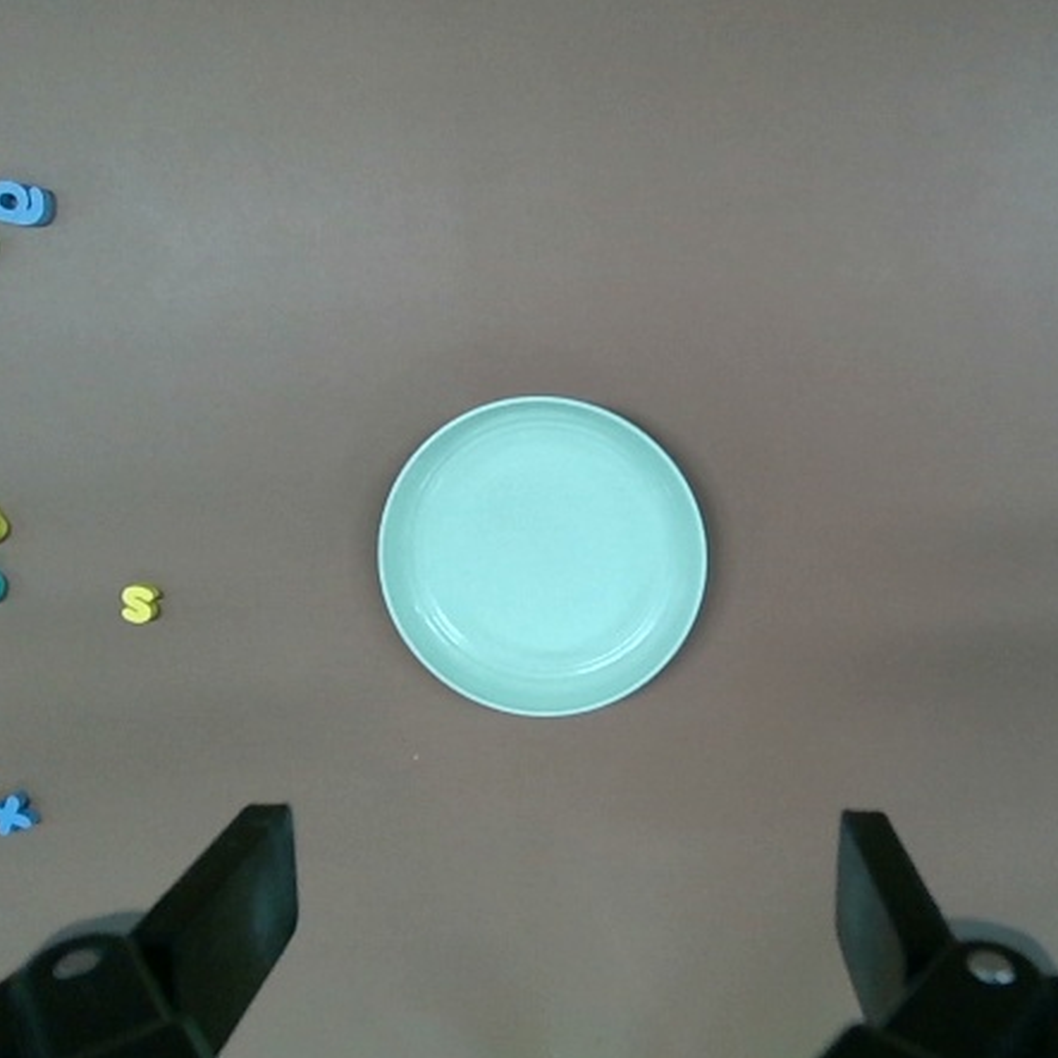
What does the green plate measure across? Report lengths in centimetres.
20.0 centimeters
